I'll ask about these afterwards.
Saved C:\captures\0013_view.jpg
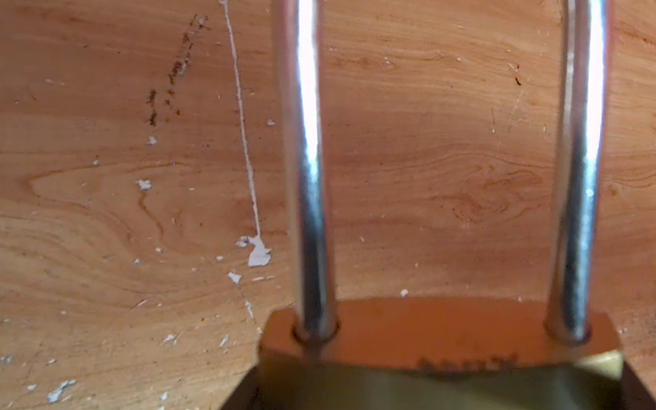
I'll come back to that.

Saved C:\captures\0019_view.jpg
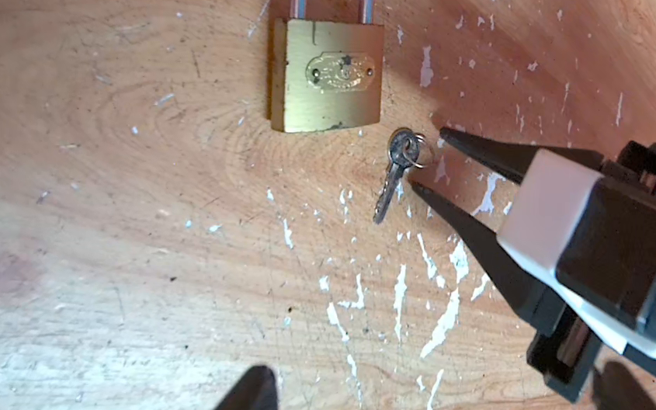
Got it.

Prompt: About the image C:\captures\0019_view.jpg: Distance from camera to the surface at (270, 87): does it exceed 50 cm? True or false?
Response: false

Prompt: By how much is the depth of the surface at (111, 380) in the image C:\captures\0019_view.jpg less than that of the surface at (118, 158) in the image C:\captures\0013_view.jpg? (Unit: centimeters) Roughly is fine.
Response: 5

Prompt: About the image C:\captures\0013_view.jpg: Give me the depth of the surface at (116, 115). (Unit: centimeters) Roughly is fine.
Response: 25

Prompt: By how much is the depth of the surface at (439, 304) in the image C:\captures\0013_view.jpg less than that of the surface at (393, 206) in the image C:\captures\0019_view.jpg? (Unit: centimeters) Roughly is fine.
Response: 17

